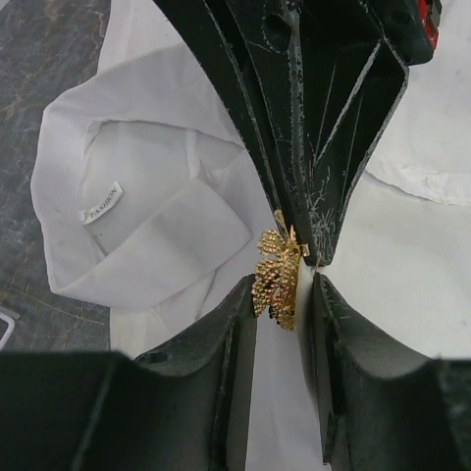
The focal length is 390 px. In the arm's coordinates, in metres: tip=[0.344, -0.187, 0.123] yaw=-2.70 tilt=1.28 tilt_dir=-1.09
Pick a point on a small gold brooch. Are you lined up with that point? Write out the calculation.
Small gold brooch: at (275, 287)
Spot straight below the gripper: (285, 284)
Error right in the picture ≈ -0.001 m
Error up in the picture ≈ -0.006 m
Picture right, in the arm's axes = (cos(yaw), sin(yaw)) = (cos(-2.70), sin(-2.70)) = (-0.904, -0.427)
Picture up, in the arm's axes = (-sin(yaw), cos(yaw)) = (0.427, -0.904)
Move = error right × picture right + error up × picture up = -0.001 × (-0.904, -0.427) + (-0.006) × (0.427, -0.904) = (-0.002, 0.006) m
New position = tip + move = (0.344, -0.187) + (-0.002, 0.006) = (0.342, -0.181) m
Distance to move = √((-0.002)² + 0.006²) = 0.006 m
Lined up (within 0.02 m)? 0.006 < 0.02, so yes
